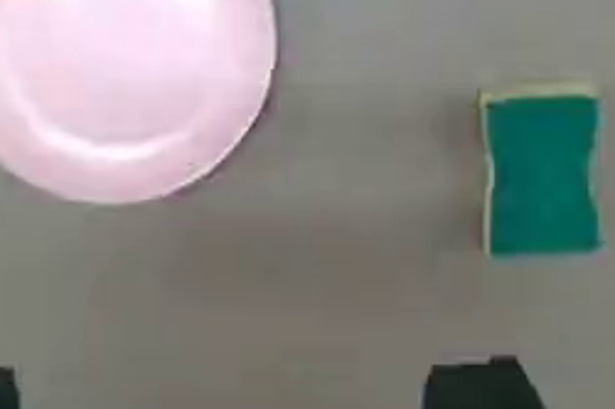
1. How long is the sponge at (539,129), measured along its longest visible side?
a: 3 in
b: 4 in
b
